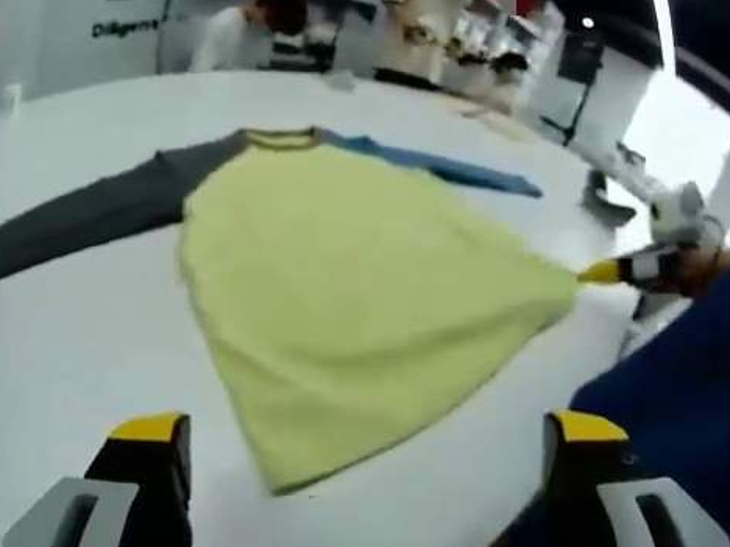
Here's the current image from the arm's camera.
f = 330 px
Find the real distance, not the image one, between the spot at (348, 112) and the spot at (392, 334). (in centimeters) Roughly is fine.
62
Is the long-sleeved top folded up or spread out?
It is spread out, with one lower corner pulled out to the side.
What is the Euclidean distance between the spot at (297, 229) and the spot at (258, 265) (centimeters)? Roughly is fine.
6
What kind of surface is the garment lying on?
A white tabletop
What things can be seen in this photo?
There is a yellow top with one grey and one blue sleeve, a white table, yellow-tipped grippers, someone's dark blue clothing at the right, and people in the background.
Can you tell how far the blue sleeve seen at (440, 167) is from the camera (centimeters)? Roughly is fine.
52
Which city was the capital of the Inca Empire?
Cusco
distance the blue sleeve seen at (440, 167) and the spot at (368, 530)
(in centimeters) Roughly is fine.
51
